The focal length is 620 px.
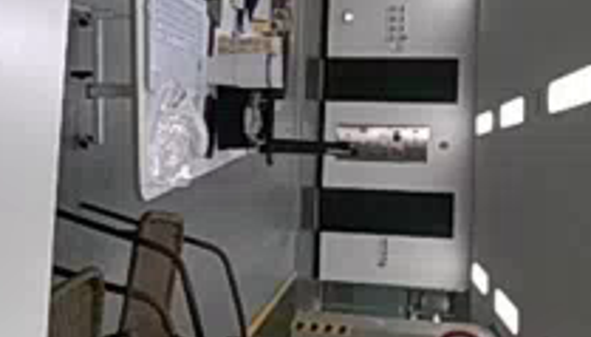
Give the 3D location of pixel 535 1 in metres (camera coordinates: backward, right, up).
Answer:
(-6.503, 2.537, 1.772)

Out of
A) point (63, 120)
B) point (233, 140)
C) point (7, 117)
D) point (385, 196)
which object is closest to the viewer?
point (7, 117)

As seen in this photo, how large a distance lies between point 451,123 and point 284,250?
384.8 centimetres

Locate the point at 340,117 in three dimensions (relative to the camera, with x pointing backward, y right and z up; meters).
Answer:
(-10.601, 0.767, 0.886)

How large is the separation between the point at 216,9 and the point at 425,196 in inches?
358.39

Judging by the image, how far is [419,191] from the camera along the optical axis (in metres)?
10.404

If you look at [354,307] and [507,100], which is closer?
[507,100]

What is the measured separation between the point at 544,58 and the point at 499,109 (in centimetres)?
221.9

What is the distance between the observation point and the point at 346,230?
10.666 m

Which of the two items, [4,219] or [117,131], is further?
[117,131]

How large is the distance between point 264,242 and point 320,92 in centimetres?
422.1

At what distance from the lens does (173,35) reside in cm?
126.0

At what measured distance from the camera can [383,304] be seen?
1060.6 centimetres

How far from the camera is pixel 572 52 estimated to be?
5227 millimetres

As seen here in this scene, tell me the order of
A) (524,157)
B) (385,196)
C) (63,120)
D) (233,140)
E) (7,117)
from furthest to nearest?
1. (385,196)
2. (524,157)
3. (63,120)
4. (233,140)
5. (7,117)

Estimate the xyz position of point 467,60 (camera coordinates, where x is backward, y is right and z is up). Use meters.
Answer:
(-10.146, 2.828, 1.779)

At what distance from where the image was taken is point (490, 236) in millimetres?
8552

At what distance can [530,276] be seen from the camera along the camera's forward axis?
6.367 meters

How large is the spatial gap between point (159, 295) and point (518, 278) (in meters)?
5.682

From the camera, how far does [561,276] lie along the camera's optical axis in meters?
5.354

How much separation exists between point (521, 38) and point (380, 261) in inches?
187.62

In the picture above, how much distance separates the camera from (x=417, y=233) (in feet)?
34.248

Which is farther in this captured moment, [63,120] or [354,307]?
[354,307]
